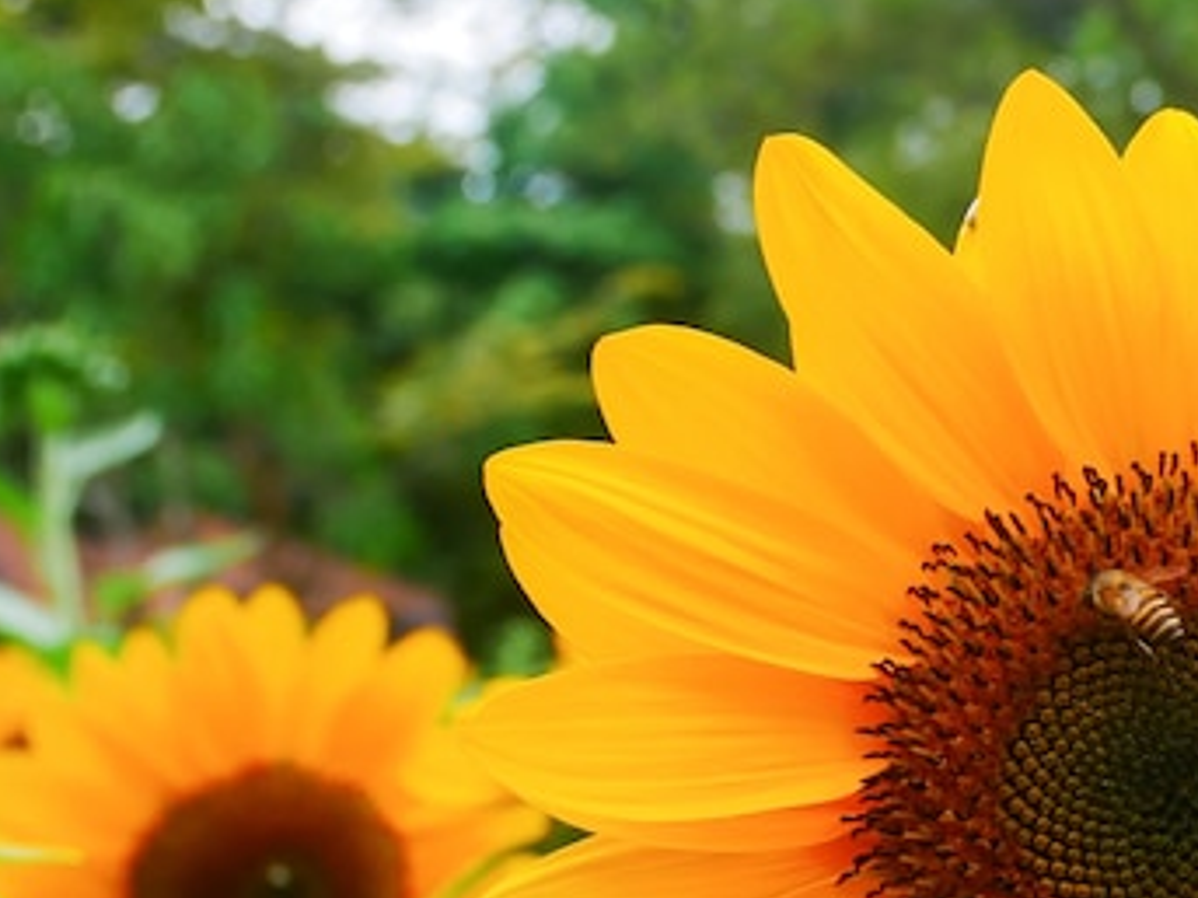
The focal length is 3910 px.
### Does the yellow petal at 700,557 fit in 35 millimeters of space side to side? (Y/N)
Y

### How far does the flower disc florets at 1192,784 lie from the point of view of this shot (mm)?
Its depth is about 424 millimeters.

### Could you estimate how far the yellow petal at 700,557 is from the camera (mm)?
About 402 millimeters from the camera.

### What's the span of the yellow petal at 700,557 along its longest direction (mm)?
Roughly 44 millimeters.

